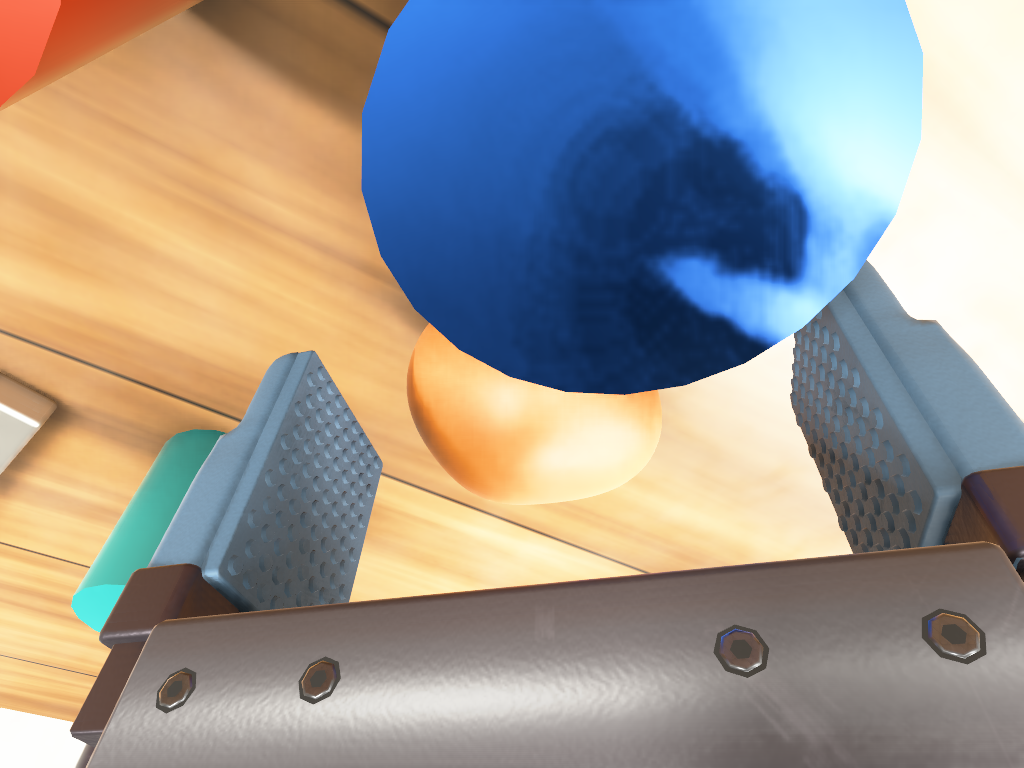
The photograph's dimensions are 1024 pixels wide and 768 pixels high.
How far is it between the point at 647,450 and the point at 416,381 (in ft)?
0.184

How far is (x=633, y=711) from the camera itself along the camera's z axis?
56 millimetres

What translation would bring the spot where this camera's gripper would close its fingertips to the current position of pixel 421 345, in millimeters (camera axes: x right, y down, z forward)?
(-31, -8, 14)

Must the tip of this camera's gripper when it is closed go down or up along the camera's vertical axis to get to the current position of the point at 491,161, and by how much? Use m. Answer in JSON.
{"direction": "up", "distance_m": 0.023}

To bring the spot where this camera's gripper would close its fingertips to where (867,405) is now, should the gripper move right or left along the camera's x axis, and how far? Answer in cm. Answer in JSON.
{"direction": "right", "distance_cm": 4.1}

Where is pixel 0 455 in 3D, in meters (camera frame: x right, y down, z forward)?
(-0.177, 0.025, 0.214)

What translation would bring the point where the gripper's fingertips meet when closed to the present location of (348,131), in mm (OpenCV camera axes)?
(-48, -58, 14)

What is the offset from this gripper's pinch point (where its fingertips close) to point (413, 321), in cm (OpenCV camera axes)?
(-3.9, -1.7, 5.1)

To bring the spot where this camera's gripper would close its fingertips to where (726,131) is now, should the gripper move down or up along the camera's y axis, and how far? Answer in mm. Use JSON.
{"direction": "up", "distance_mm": 25}

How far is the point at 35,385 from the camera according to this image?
0.207m

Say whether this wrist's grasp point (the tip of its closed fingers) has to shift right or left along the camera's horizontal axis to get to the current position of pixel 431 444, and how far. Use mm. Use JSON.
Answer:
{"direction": "left", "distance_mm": 29}

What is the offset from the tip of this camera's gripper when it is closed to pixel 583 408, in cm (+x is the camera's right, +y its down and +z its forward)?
(0.5, 0.7, -0.2)

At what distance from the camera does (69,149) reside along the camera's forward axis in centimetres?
15.0

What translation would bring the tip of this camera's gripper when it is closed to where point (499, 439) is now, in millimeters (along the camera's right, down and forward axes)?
(-12, 13, -1)

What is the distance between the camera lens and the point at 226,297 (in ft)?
0.587

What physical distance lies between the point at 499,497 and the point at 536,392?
0.031m

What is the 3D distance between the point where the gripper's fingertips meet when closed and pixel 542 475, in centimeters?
2.2

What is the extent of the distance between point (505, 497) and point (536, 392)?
30 mm

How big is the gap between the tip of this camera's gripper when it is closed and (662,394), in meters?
0.078

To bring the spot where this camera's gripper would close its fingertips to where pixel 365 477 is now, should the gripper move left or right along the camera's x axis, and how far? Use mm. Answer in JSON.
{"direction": "left", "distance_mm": 43}
